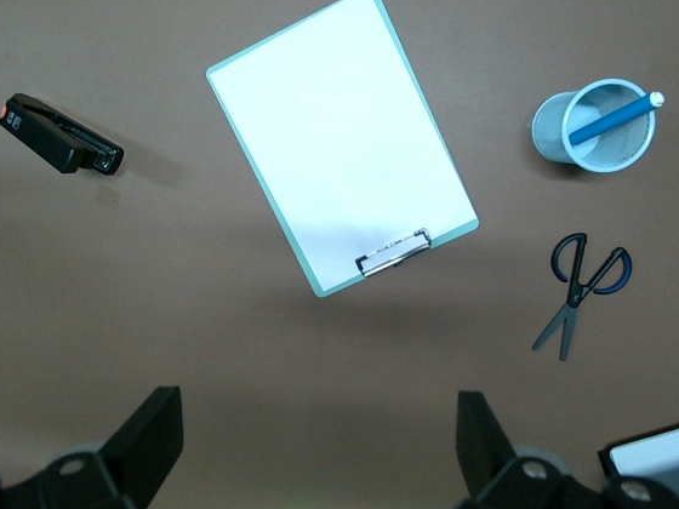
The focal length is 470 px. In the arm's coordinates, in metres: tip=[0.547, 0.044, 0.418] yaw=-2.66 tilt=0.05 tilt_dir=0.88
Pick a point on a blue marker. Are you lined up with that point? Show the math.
Blue marker: pixel (649, 102)
Spot straight below the gripper: (358, 233)
Error right in the image ≈ 0.277 m
Error up in the image ≈ 0.136 m
Image right, in the arm's axes = (cos(yaw), sin(yaw)) = (cos(-2.66), sin(-2.66)) = (-0.886, -0.463)
Image up, in the arm's axes = (-sin(yaw), cos(yaw)) = (0.463, -0.886)
Move = error right × image right + error up × image up = 0.277 × (-0.886, -0.463) + 0.136 × (0.463, -0.886) = (-0.182, -0.249) m
Target = tip + move = (0.547, 0.044) + (-0.182, -0.249) = (0.365, -0.205) m
Length of the move = √((-0.182)² + (-0.249)²) = 0.308 m
Lined up (within 0.02 m)? 0.308 ≥ 0.02, so no
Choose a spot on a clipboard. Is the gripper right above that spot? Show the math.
Clipboard: pixel (323, 102)
Spot straight below the gripper: (358, 233)
Error right in the image ≈ -0.040 m
Error up in the image ≈ 0.157 m
Image right, in the arm's axes = (cos(yaw), sin(yaw)) = (cos(-2.66), sin(-2.66)) = (-0.886, -0.463)
Image up, in the arm's axes = (-sin(yaw), cos(yaw)) = (0.463, -0.886)
Move = error right × image right + error up × image up = -0.040 × (-0.886, -0.463) + 0.157 × (0.463, -0.886) = (0.108, -0.121) m
Target = tip + move = (0.547, 0.044) + (0.108, -0.121) = (0.655, -0.077) m
Length of the move = √(0.108² + (-0.121)²) = 0.162 m
Lined up (within 0.02 m)? 0.162 ≥ 0.02, so no
